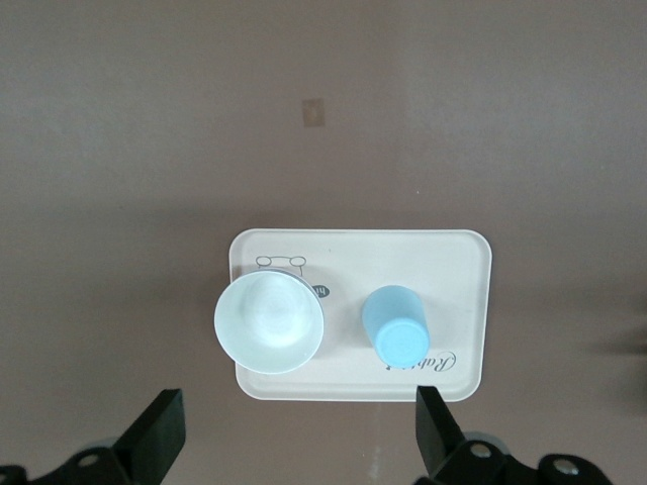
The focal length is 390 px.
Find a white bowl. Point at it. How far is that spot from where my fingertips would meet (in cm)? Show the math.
Where the fingertips would meet: pixel (302, 394), depth ≈ 16.4 cm
White bowl: pixel (269, 322), depth ≈ 46.5 cm
Forward = object depth − fingertip depth = 46.5 − 16.4 = 30.1 cm
Right of the fingertips ≈ -5.8 cm
Down from the fingertips ≈ 2.8 cm
Total distance = √(forward² + right² + down²) = √(30.1² + (-5.8)² + 2.8²) = 30.8 cm
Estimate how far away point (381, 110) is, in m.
0.43
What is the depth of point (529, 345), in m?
0.48
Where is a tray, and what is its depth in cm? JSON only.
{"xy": [464, 303], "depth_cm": 47.1}
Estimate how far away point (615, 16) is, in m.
0.41
